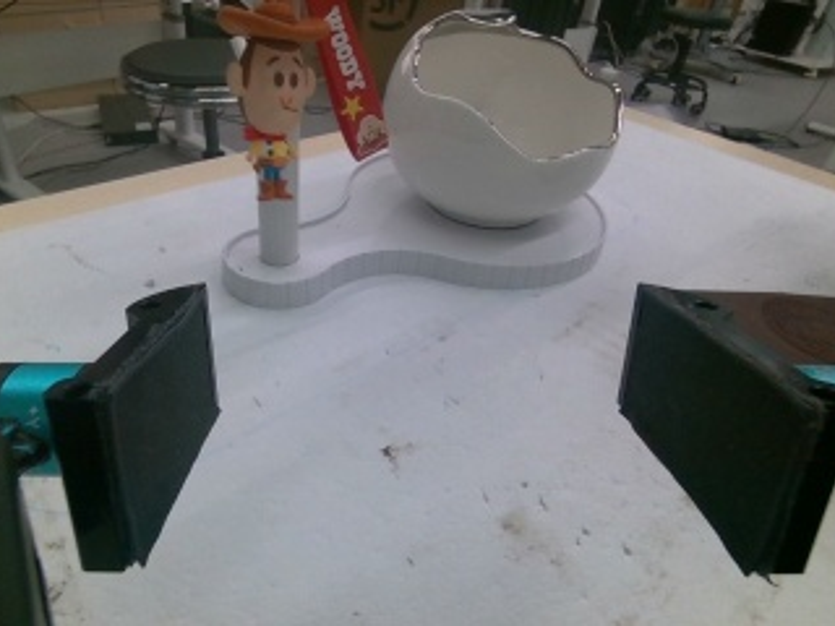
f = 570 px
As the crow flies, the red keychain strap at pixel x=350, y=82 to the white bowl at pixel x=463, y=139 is 0.065 m.
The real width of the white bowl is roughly 0.124 m.
